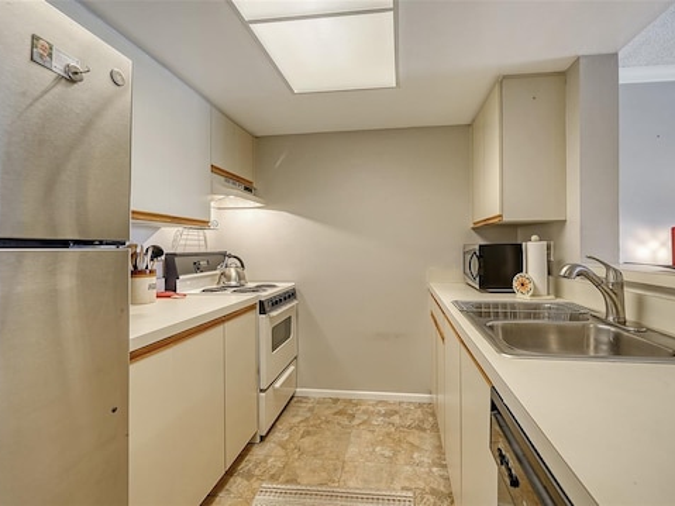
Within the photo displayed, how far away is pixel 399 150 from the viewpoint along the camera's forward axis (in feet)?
8.34

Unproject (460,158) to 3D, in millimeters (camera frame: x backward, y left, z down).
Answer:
(-2452, -994, -753)

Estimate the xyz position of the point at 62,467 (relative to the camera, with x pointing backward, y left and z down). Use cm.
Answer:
(-72, 57, 45)

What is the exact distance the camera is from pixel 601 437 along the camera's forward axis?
460mm

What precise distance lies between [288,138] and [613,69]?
2.17 metres

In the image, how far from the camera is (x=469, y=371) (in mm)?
1064

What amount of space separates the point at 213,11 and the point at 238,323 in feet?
4.70

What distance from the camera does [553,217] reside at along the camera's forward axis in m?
1.66

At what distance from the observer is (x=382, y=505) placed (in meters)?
1.50

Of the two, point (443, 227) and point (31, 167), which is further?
point (443, 227)

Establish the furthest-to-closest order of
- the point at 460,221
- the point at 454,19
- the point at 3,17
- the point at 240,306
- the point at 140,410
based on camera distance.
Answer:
the point at 460,221, the point at 240,306, the point at 454,19, the point at 140,410, the point at 3,17

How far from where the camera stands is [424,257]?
2508 mm

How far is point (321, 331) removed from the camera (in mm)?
2667

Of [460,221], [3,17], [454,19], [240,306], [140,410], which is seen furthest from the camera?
[460,221]

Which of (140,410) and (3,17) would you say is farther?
(140,410)

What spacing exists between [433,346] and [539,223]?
1.11 m

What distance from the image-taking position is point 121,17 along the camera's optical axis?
54.2 inches

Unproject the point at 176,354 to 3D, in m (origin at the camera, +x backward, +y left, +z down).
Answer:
(-1.28, 0.61, 0.39)

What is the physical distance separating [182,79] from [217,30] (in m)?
0.55

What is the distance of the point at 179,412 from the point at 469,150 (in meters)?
2.48

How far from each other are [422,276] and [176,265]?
1.76 m

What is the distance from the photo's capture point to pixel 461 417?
1226mm
